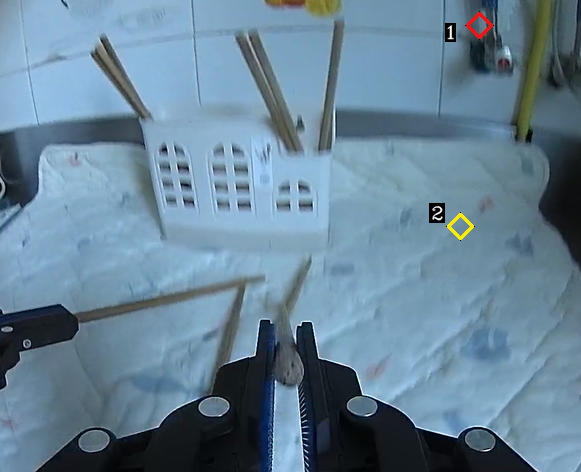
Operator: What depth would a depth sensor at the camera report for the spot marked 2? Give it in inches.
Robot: The spot marked 2 sits about 17.3 in away.
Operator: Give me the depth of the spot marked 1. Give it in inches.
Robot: Maybe 15.6 in.
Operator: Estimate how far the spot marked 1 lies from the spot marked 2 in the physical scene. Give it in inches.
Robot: They're about 10.4 in apart.
